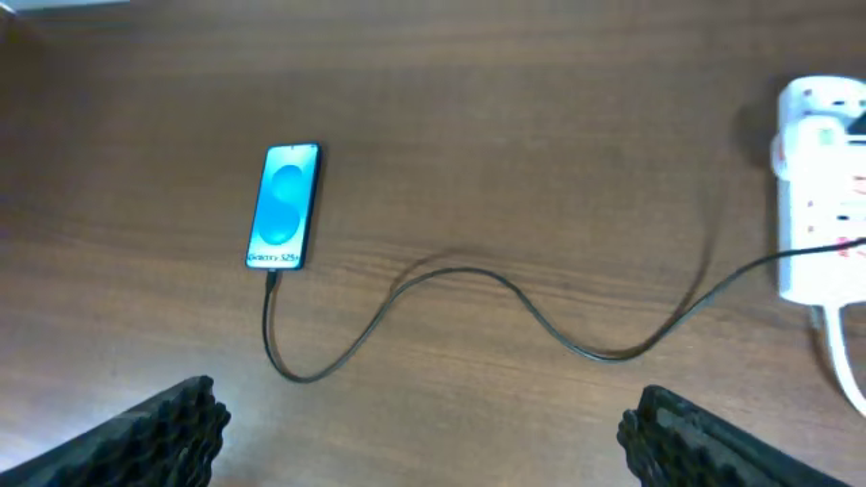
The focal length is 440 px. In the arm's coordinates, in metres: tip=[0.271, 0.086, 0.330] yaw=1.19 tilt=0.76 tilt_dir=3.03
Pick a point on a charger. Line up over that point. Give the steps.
Charger: at (819, 142)
Going straight down, the gripper lands at: (519, 384)
Offset right in the image: about 0.255 m
Offset up in the image: about 0.190 m
Image right, in the arm's axes = (cos(yaw), sin(yaw)) = (cos(1.19), sin(1.19)) = (0.372, 0.928)
Image up, in the arm's axes = (-sin(yaw), cos(yaw)) = (-0.928, 0.372)
Move = offset right * image right + offset up * image up = 0.255 * (0.372, 0.928) + 0.190 * (-0.928, 0.372) = (-0.081, 0.307) m
Goal = tip + move = (0.271, 0.086) + (-0.081, 0.307) = (0.190, 0.393) m
Length of the move = sqrt((-0.081)^2 + 0.307^2) = 0.318 m
Lined up before moving (within 0.02 m)? 0.318 >= 0.02, so no
